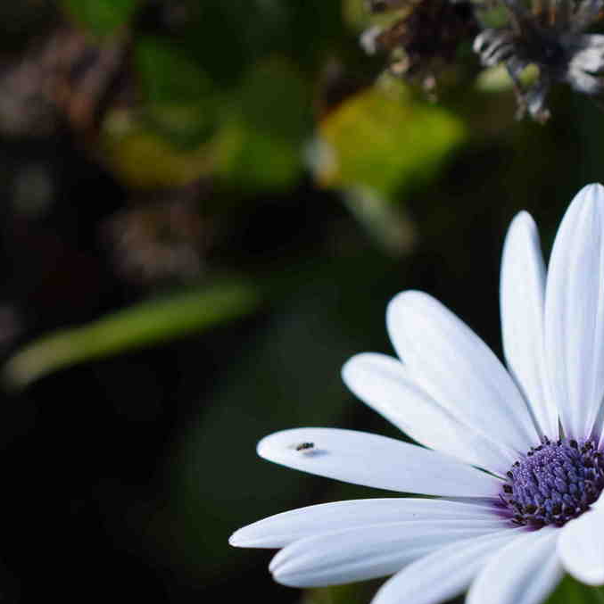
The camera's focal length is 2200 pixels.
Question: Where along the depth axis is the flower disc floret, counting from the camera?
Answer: Roughly 9.2 inches

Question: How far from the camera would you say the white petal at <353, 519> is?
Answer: Roughly 8.6 inches

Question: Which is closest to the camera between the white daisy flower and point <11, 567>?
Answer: The white daisy flower

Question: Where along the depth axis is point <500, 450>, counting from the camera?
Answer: Roughly 9.5 inches

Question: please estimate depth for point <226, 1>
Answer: Roughly 12.9 inches

